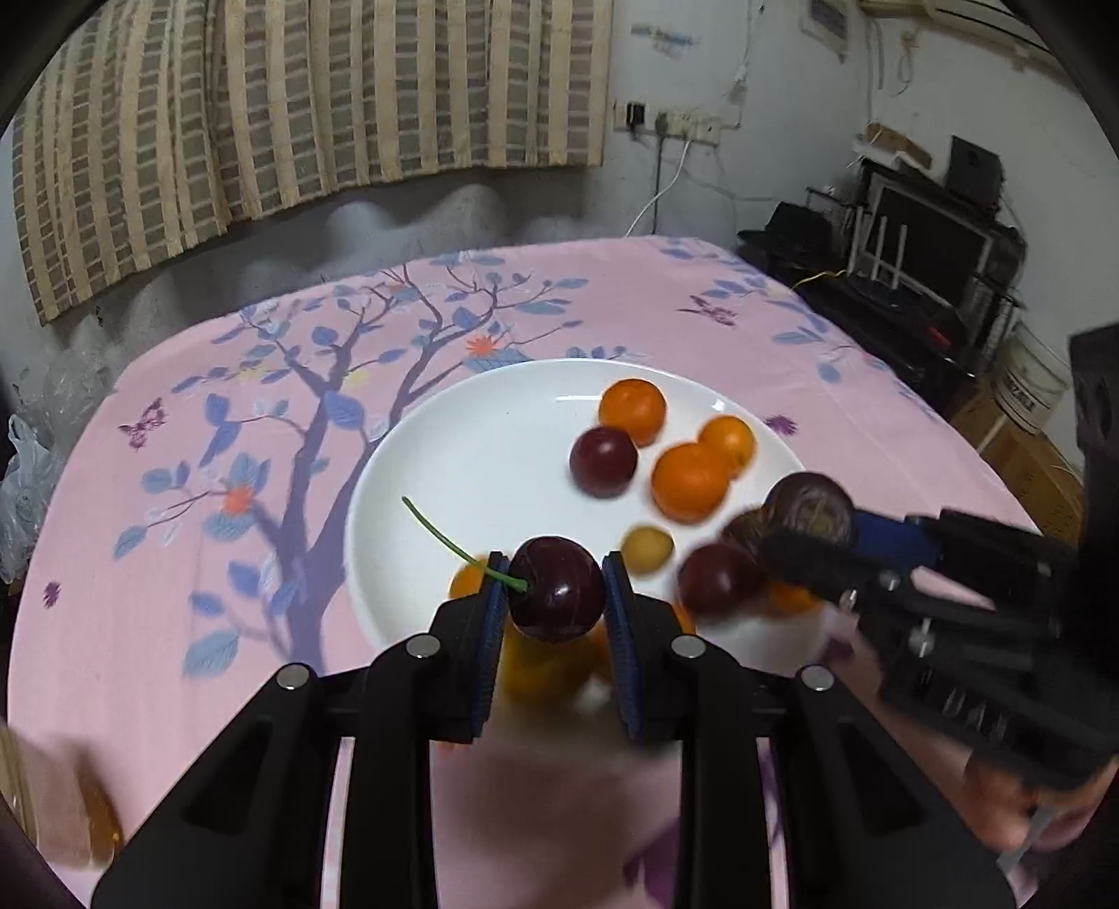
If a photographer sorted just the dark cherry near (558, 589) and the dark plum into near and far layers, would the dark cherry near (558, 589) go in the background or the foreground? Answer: the foreground
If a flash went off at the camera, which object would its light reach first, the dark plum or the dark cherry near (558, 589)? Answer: the dark cherry
